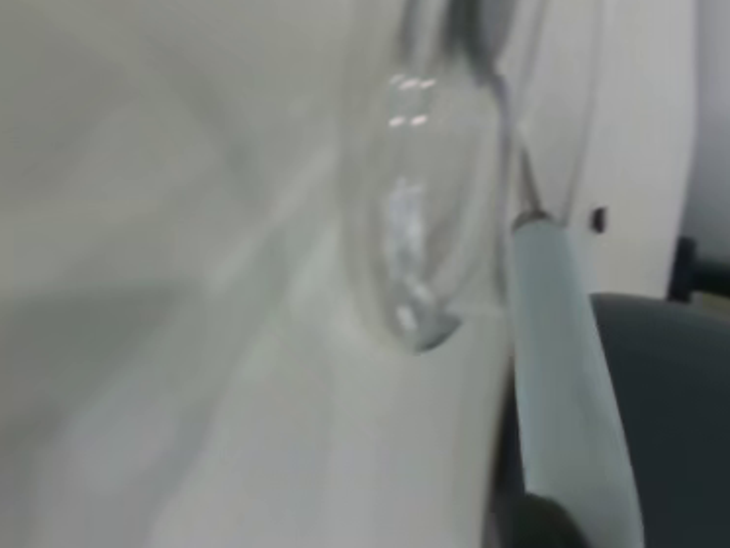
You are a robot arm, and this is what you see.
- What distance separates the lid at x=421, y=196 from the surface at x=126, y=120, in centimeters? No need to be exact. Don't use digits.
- Eleven centimetres
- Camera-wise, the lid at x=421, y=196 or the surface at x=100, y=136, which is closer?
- The surface at x=100, y=136
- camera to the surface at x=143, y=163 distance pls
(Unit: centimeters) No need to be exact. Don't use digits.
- Thirteen centimetres
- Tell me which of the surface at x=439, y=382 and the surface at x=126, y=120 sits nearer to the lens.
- The surface at x=126, y=120
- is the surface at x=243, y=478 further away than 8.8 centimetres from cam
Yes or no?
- Yes
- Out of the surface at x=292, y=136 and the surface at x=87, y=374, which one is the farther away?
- The surface at x=292, y=136
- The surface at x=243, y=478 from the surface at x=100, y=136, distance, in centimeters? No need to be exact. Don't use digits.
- Seven centimetres
